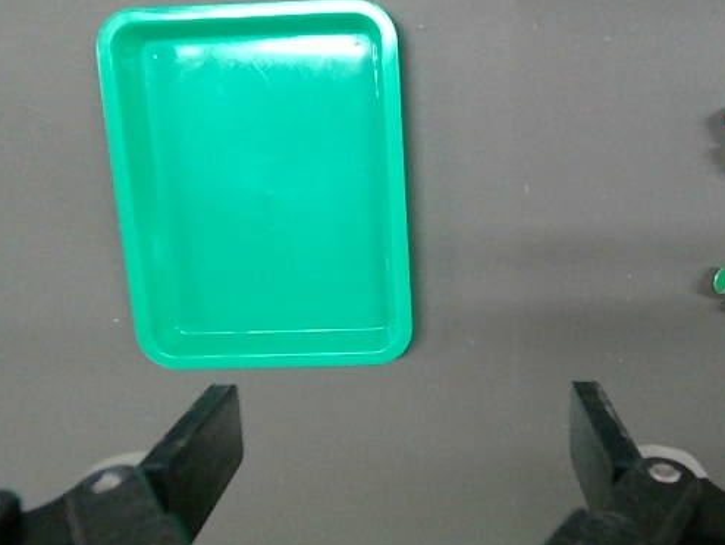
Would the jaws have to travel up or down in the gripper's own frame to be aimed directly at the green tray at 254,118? up
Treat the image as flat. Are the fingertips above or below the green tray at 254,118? below
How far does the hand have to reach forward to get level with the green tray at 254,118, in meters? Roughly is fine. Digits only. 0.37
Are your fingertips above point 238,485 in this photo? yes
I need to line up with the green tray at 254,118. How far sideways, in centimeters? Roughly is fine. left: 17
